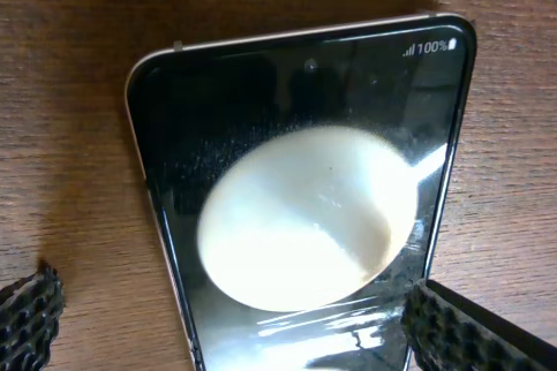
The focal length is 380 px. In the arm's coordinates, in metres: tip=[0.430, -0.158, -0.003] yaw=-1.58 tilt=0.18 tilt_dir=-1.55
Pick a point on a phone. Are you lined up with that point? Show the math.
Phone: at (298, 122)
Where the gripper would land: (234, 284)
Offset right in the picture ≈ 0.014 m
Offset up in the picture ≈ 0.044 m
Picture right, in the arm's axes = (cos(yaw), sin(yaw)) = (cos(-1.58), sin(-1.58)) = (-0.009, -1.000)
Picture up, in the arm's axes = (-sin(yaw), cos(yaw)) = (1.000, -0.009)
Move = offset right × picture right + offset up × picture up = 0.014 × (-0.009, -1.000) + 0.044 × (1.000, -0.009) = (0.044, -0.014) m
Target = tip + move = (0.430, -0.158) + (0.044, -0.014) = (0.474, -0.172) m
Distance to move = √(0.044² + (-0.014)²) = 0.046 m
Lined up (within 0.02 m)? 0.046 ≥ 0.02, so no
